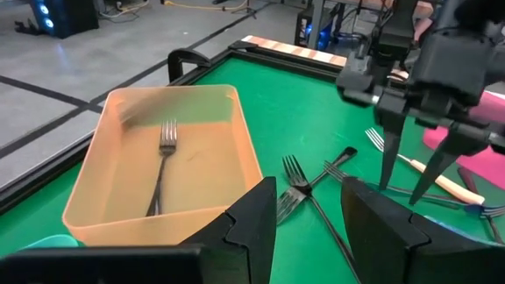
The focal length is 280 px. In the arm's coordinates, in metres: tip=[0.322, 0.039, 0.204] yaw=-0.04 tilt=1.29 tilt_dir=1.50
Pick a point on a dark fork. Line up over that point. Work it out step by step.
Dark fork: at (293, 169)
Spot straight below the gripper: below the picture
Offset right in the picture ≈ 0.028 m
Offset up in the picture ≈ 0.233 m
Picture right, in the arm's axes = (cos(yaw), sin(yaw)) = (cos(-0.04), sin(-0.04)) = (0.999, -0.040)
Picture up, in the arm's axes = (-sin(yaw), cos(yaw)) = (0.040, 0.999)
Move = offset right * picture right + offset up * picture up = 0.028 * (0.999, -0.040) + 0.233 * (0.040, 0.999) = (0.037, 0.232) m
Target = tip + move = (0.322, 0.039) + (0.037, 0.232) = (0.359, 0.271) m
Distance to move = sqrt(0.037^2 + 0.232^2) = 0.235 m
Lined up before the move (within 0.02 m)? 0.235 >= 0.02, so no
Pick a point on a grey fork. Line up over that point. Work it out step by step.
Grey fork: at (168, 131)
Spot straight below the gripper: below the picture
Offset right in the picture ≈ -0.170 m
Offset up in the picture ≈ 0.291 m
Picture right, in the arm's axes = (cos(yaw), sin(yaw)) = (cos(-0.04), sin(-0.04)) = (0.999, -0.040)
Picture up, in the arm's axes = (-sin(yaw), cos(yaw)) = (0.040, 0.999)
Move = offset right * picture right + offset up * picture up = -0.170 * (0.999, -0.040) + 0.291 * (0.040, 0.999) = (-0.158, 0.298) m
Target = tip + move = (0.322, 0.039) + (-0.158, 0.298) = (0.164, 0.337) m
Distance to move = sqrt((-0.158)^2 + 0.298^2) = 0.337 m
Lined up before the move (within 0.02 m)? 0.337 >= 0.02, so no
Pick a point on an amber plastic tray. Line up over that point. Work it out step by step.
Amber plastic tray: at (213, 172)
Spot straight below the gripper: below the picture
Offset right in the picture ≈ -0.085 m
Offset up in the picture ≈ 0.219 m
Picture right, in the arm's axes = (cos(yaw), sin(yaw)) = (cos(-0.04), sin(-0.04)) = (0.999, -0.040)
Picture up, in the arm's axes = (-sin(yaw), cos(yaw)) = (0.040, 0.999)
Move = offset right * picture right + offset up * picture up = -0.085 * (0.999, -0.040) + 0.219 * (0.040, 0.999) = (-0.076, 0.222) m
Target = tip + move = (0.322, 0.039) + (-0.076, 0.222) = (0.246, 0.261) m
Distance to move = sqrt((-0.076)^2 + 0.222^2) = 0.235 m
Lined up before the move (within 0.02 m)? 0.235 >= 0.02, so no
